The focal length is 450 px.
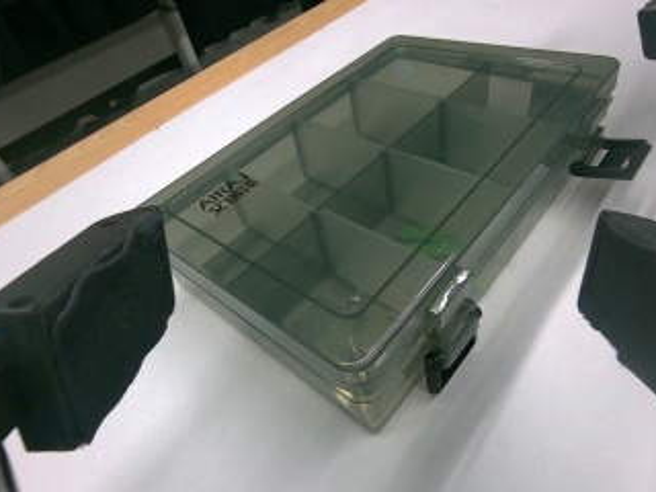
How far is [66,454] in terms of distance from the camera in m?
0.173

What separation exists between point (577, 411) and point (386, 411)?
2.56 inches

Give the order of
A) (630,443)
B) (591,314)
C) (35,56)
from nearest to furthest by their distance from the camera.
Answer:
(591,314) → (630,443) → (35,56)

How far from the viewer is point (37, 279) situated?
6.9cm

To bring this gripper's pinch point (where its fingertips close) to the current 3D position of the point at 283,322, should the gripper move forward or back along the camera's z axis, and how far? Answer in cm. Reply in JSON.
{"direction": "forward", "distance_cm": 2.7}

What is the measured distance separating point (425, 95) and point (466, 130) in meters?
0.028

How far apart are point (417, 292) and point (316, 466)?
7.1cm

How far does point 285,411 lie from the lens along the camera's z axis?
6.64 inches

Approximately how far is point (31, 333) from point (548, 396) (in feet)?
0.506

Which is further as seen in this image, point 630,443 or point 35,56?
point 35,56

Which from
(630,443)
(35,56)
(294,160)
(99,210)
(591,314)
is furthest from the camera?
(35,56)

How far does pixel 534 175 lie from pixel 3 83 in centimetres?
170.1

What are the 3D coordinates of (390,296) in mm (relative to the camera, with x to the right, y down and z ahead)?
(19, 15, 135)

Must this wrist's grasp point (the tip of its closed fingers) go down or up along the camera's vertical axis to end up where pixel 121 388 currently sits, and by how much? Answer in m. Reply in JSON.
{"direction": "down", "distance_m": 0.023}

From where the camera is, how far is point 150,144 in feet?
1.096

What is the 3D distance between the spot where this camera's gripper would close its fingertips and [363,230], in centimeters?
5.4

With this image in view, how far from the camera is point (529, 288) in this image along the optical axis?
0.186 meters

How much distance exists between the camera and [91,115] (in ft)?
6.343

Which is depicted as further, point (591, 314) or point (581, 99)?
point (581, 99)

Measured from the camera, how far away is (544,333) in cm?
17.0

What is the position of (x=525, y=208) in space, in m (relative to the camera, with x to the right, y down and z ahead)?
(0.077, -0.015, 0.171)

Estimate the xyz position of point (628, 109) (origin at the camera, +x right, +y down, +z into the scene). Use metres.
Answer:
(0.181, -0.082, 0.260)

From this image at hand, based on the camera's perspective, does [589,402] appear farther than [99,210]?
No

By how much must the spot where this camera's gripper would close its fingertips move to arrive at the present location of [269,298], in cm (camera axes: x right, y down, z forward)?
(-3.3, 1.5, 3.6)

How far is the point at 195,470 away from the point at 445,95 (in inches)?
8.36

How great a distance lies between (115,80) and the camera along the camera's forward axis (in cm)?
160.7

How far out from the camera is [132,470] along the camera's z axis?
163 millimetres
